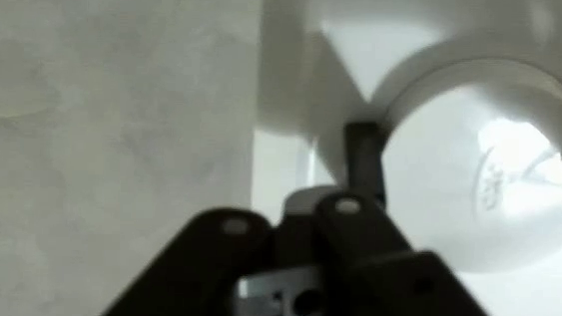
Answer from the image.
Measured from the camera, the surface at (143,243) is 40.9 centimeters away.
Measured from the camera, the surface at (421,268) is 10.0 centimeters away.
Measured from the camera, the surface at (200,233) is 11.8 centimeters away.
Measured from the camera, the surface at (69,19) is 34.8 centimeters away.
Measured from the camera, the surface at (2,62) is 36.0 centimeters away.
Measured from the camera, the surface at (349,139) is 15.8 centimeters away.
